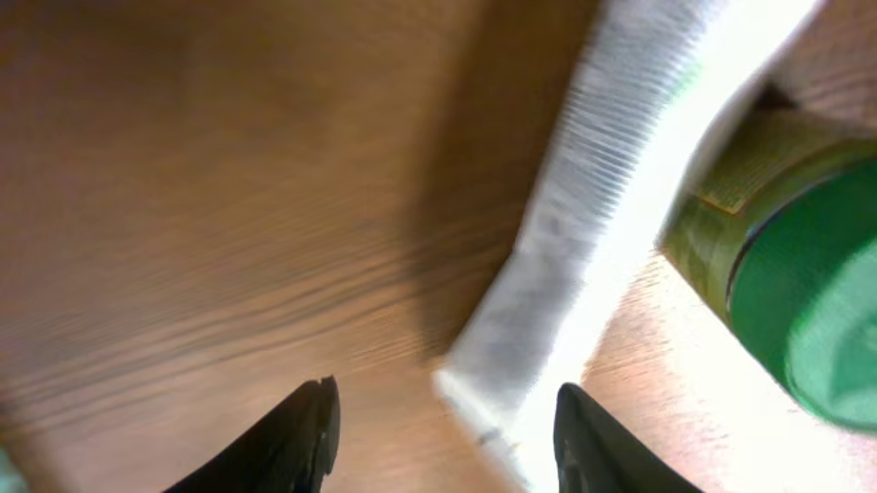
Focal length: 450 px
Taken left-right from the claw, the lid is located 8.2 cm right.
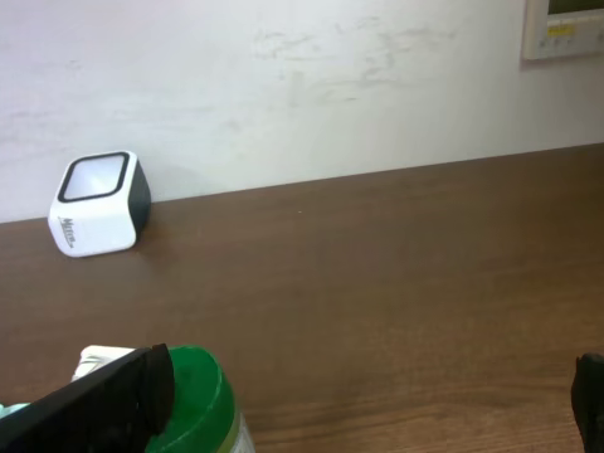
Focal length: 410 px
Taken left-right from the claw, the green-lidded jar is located 7.3 cm left.
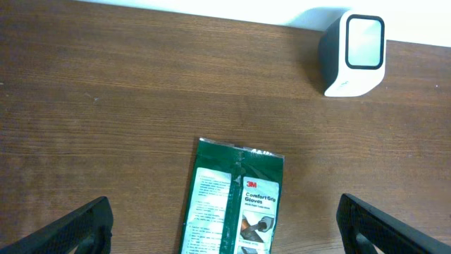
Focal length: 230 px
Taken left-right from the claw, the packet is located 1.2 cm right.
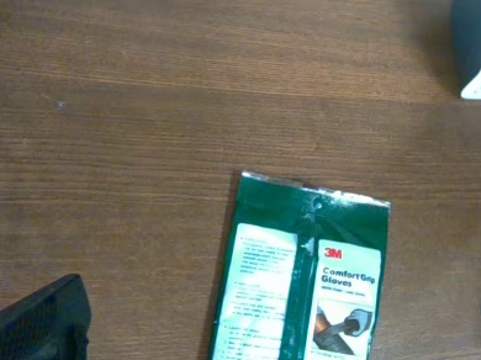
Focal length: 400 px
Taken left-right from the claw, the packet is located 1.4 cm right.
